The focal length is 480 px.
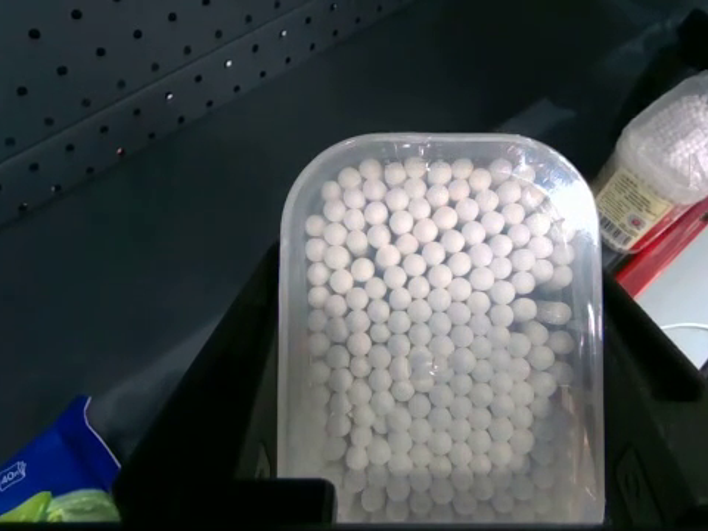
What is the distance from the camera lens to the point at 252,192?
349 millimetres

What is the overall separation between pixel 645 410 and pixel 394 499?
0.166 ft

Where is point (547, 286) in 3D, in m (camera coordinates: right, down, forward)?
(0.042, 0.005, 0.101)

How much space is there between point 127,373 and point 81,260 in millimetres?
86

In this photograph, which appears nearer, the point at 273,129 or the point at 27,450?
the point at 27,450

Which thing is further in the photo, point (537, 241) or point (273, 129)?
point (273, 129)

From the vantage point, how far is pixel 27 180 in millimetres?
320

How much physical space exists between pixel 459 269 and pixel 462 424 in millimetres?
32

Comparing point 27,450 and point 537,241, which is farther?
point 27,450

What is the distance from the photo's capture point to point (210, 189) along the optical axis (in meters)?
0.349

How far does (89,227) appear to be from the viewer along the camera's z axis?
336 millimetres

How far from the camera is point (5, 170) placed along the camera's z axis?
1.007ft

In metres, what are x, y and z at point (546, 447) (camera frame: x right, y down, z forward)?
(0.039, 0.037, 0.096)

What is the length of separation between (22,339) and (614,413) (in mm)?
328

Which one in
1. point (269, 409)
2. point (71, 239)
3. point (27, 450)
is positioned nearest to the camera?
point (269, 409)

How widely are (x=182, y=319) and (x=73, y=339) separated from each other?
64mm

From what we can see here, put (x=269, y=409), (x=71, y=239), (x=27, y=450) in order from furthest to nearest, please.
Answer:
(x=71, y=239) > (x=27, y=450) > (x=269, y=409)

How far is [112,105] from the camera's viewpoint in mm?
323

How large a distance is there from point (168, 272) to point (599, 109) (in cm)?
35.7

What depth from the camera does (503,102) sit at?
1.282ft

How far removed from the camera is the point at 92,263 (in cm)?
32.6

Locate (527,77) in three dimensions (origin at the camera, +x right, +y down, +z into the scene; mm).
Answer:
(148, -161, 404)

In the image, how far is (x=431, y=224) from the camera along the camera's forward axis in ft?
0.338
